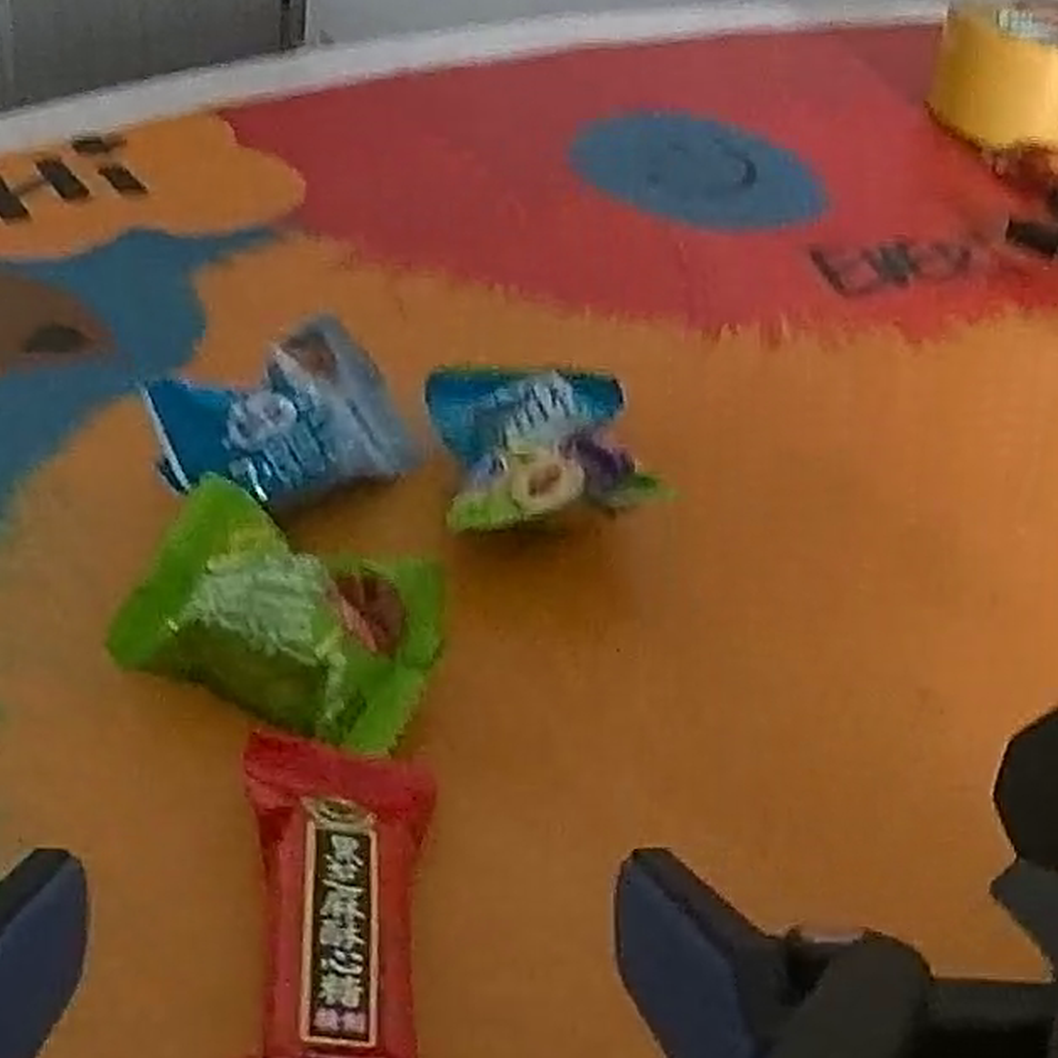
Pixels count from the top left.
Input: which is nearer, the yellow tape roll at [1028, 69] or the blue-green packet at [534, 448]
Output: the blue-green packet
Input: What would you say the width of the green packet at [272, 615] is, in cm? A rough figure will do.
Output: 3 cm
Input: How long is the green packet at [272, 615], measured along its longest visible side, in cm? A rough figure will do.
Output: 6 cm
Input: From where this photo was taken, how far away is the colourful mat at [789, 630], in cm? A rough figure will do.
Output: 26 cm
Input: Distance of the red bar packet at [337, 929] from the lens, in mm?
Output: 189 mm
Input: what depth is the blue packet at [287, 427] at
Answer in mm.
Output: 256 mm
